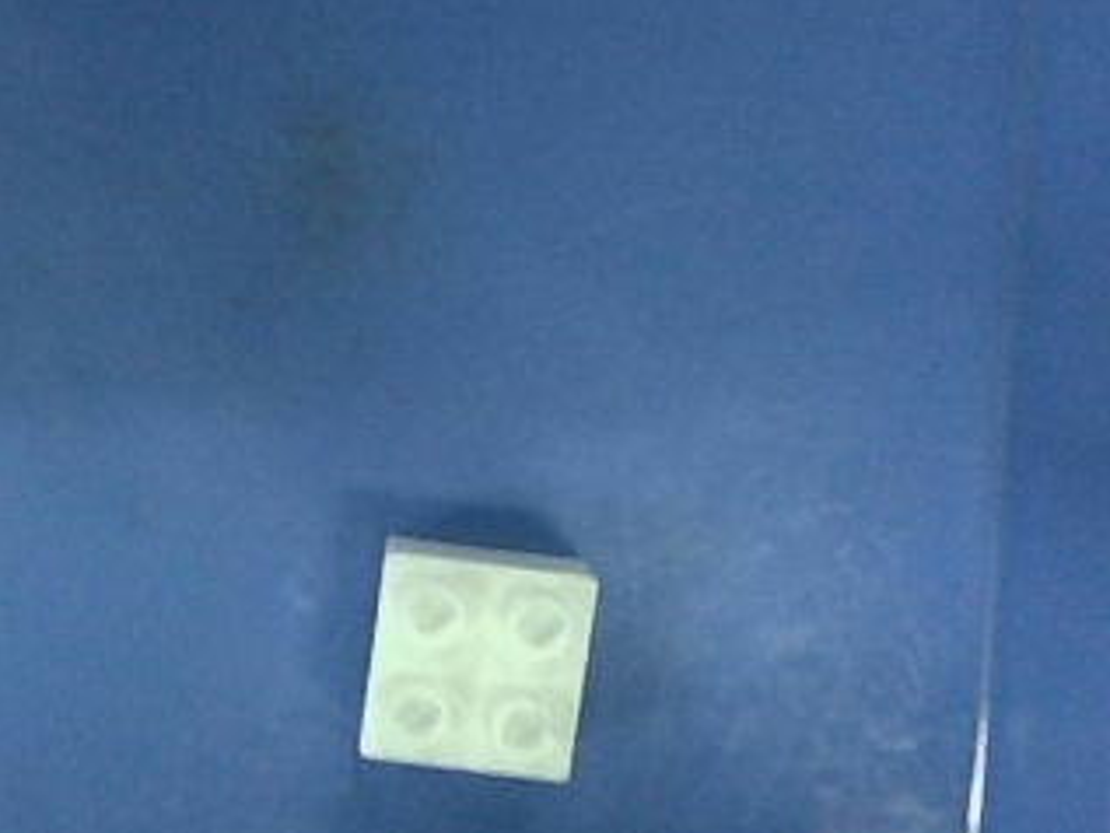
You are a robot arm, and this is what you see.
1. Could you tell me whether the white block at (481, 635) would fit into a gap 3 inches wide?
Yes
